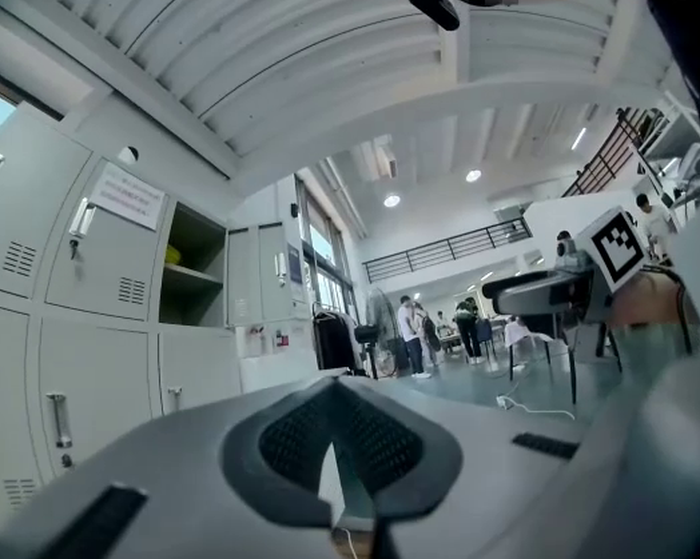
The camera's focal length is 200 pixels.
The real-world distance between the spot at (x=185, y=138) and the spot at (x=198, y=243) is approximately 37 in.
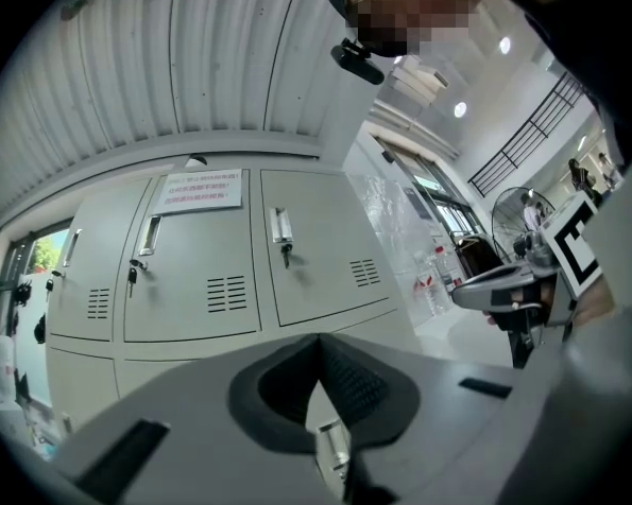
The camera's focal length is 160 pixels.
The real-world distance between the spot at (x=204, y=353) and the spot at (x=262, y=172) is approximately 18 in.
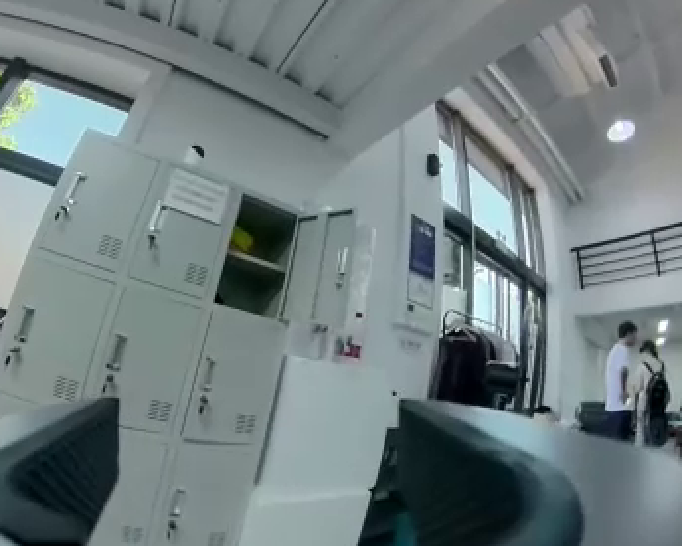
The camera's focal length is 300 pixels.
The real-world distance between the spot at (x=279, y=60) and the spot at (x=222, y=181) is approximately 44 in.
